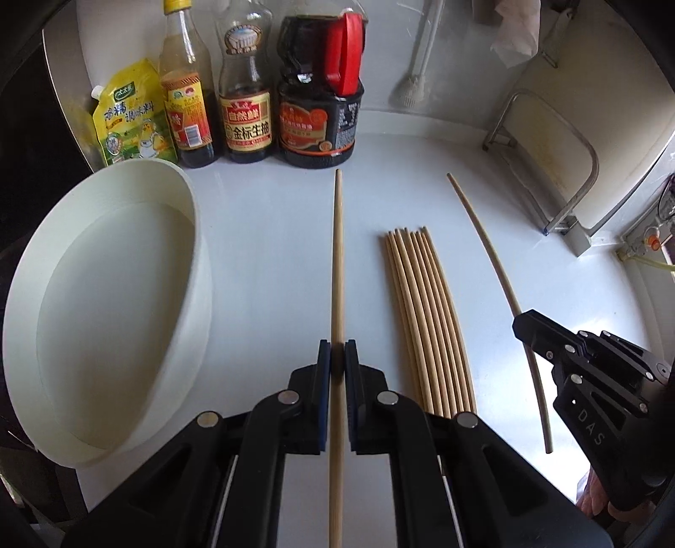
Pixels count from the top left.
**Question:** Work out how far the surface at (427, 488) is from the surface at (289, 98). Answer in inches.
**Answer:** About 12.3 in

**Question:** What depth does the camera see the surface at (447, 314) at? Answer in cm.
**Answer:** About 22.7 cm

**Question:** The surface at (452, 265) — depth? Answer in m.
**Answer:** About 0.259 m

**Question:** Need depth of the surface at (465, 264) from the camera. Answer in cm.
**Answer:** About 26.2 cm

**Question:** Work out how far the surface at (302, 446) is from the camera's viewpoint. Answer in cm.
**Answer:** About 6.5 cm

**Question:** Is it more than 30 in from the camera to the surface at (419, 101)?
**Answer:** Nope

